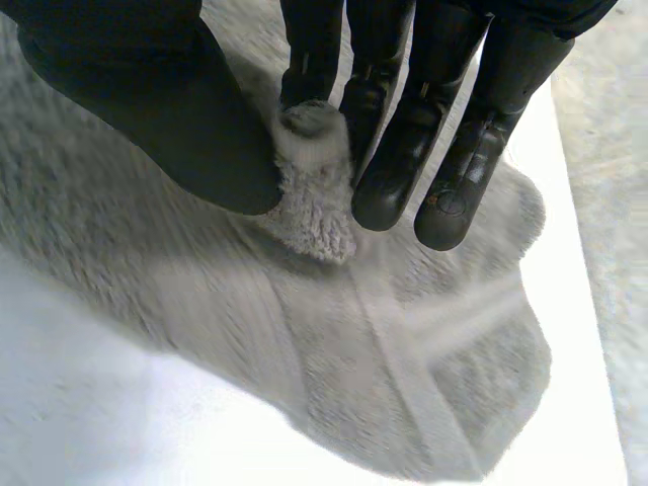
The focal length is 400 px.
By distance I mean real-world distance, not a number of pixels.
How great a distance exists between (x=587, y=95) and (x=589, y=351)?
1.152 feet

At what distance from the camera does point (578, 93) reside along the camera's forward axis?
56.2 cm

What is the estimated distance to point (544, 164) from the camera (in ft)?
1.671

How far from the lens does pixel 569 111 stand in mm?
566

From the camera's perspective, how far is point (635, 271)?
47.7 centimetres

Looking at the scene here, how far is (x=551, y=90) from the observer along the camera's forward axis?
0.589 metres

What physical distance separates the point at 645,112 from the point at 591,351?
0.309 metres

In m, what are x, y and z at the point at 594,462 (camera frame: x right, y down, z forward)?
(0.283, 0.229, 0.407)

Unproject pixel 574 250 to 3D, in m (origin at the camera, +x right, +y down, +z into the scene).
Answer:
(0.320, 0.014, 0.499)

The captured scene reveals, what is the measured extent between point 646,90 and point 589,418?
0.411m

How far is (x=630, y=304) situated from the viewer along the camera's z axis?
0.474 m

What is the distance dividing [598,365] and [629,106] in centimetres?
33.3

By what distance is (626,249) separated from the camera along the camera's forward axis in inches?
19.21

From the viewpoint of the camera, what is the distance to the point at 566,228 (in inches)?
19.68

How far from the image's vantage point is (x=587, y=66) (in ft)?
1.841

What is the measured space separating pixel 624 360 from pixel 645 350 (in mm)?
25

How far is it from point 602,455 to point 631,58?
494mm

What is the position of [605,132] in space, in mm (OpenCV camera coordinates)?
(382, -144, 528)
